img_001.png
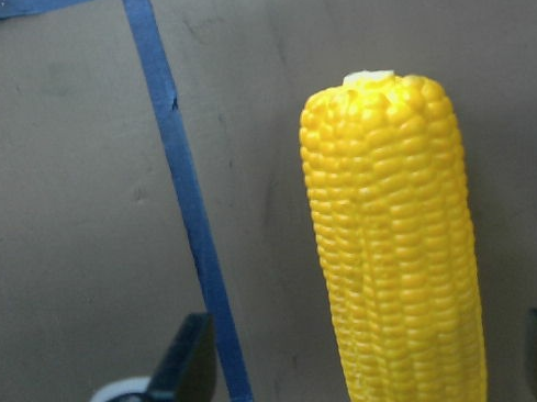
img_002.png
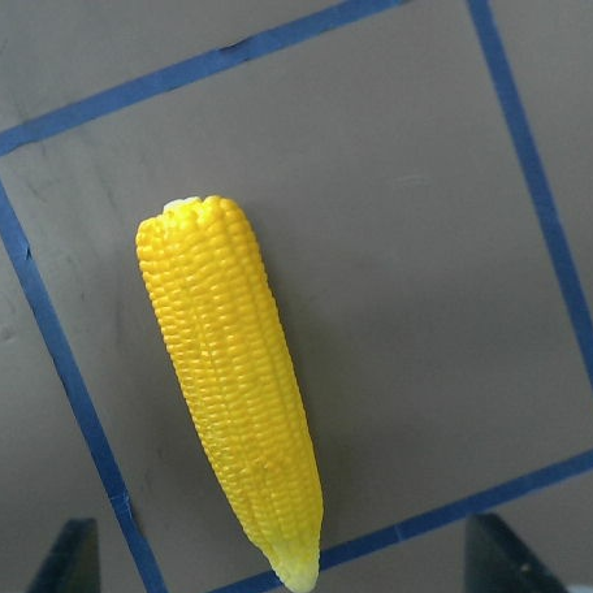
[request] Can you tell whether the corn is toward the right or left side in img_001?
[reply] right
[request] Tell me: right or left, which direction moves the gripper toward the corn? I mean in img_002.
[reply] left
